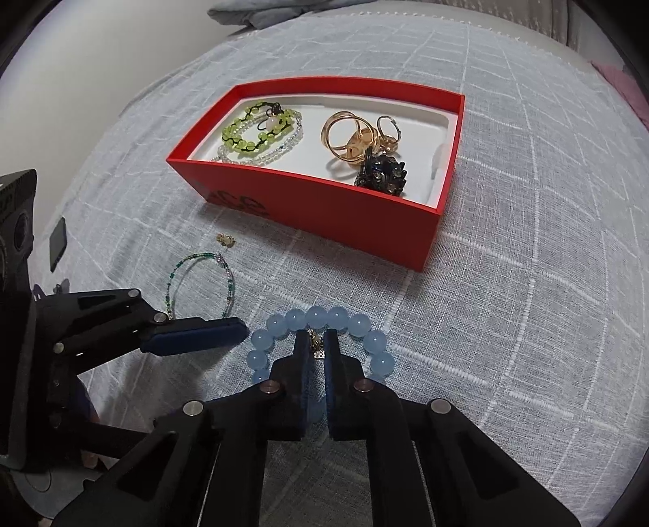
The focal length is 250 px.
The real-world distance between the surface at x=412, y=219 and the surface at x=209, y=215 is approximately 159 millimetres.
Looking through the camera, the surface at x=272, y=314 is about 140 millimetres away.
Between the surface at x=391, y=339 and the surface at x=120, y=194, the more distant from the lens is the surface at x=120, y=194.
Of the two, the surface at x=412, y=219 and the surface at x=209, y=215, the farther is the surface at x=209, y=215.
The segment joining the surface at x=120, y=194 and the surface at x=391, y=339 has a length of 385 millimetres.
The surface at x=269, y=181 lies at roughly 115 millimetres from the camera.
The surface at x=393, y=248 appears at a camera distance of 119 millimetres.
